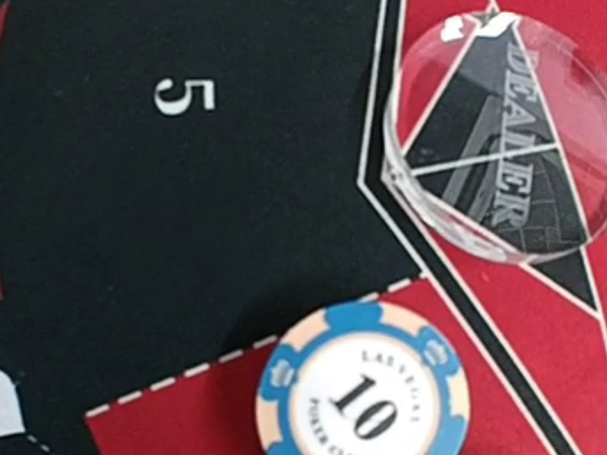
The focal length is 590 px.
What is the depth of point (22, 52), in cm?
12.8
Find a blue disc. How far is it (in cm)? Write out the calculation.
Pixel: (364, 401)
Edges: (256, 408), (468, 408)
Apparent span = 468 − 256 = 212 px
Actual span ≈ 4.0 cm
Depth = focal length × actual span ÷ apparent span = 590 × 4.0 ÷ 212 = 11.1 cm
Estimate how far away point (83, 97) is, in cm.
12.7
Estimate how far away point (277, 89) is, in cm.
12.9
